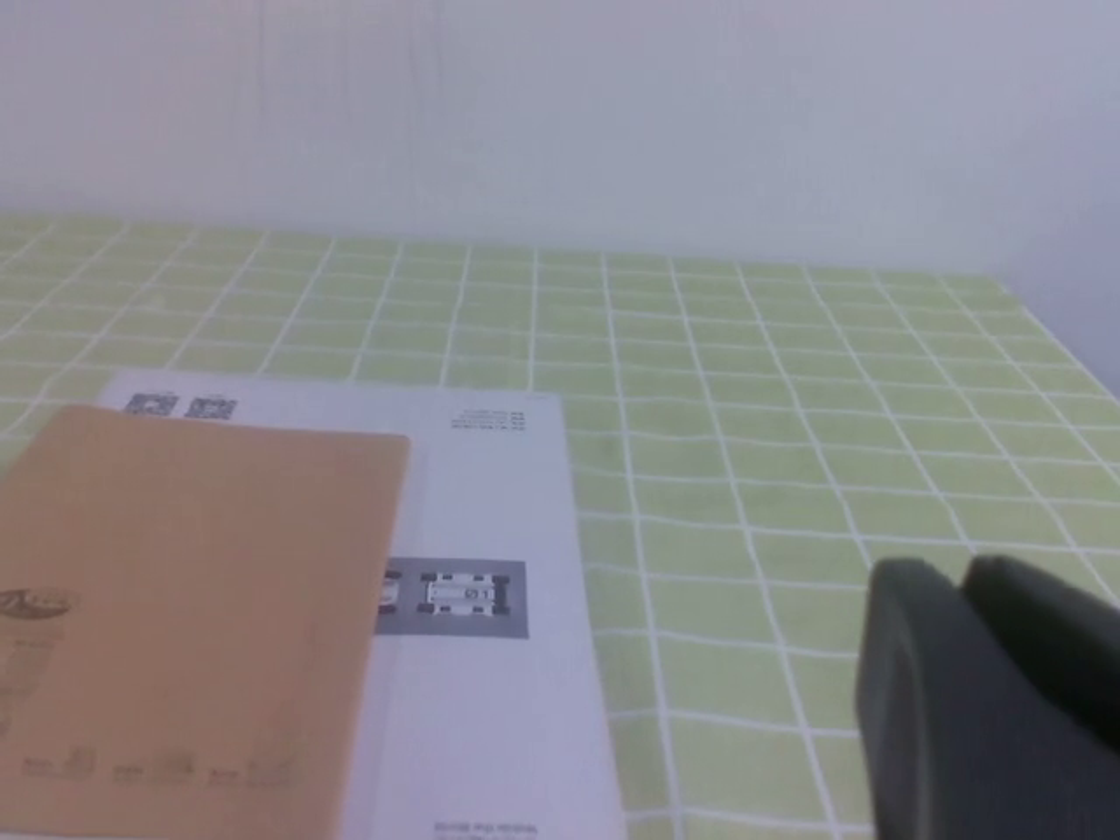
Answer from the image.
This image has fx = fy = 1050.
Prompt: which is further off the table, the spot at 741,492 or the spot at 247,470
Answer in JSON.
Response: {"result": "spot at 247,470"}

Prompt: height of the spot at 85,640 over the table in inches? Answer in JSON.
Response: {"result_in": 1.2}

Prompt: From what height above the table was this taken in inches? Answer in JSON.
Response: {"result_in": 9.8}

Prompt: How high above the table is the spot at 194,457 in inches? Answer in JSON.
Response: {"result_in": 1.1}

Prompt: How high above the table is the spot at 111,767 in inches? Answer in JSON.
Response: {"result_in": 1.1}

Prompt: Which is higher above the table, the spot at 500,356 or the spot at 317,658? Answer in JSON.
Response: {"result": "spot at 317,658"}

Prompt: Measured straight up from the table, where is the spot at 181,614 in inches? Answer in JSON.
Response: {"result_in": 1.1}

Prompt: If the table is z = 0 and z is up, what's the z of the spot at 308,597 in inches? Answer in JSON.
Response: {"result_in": 1.1}

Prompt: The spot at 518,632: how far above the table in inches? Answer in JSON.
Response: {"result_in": 0.7}

